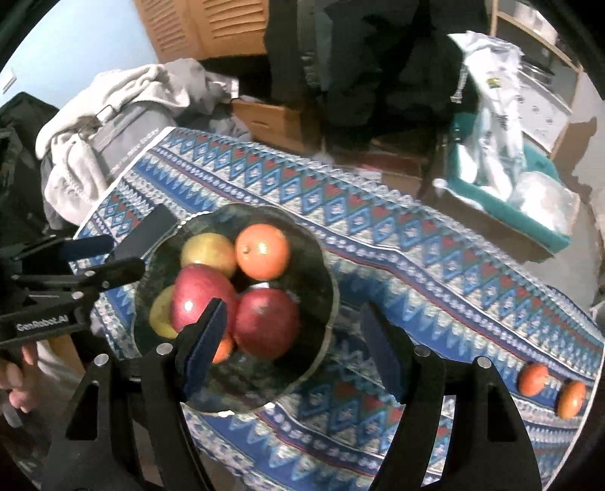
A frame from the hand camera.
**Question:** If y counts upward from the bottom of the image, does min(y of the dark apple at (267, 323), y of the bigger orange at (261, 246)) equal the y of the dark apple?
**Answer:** yes

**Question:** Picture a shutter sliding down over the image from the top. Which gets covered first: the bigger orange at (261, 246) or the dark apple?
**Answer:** the bigger orange

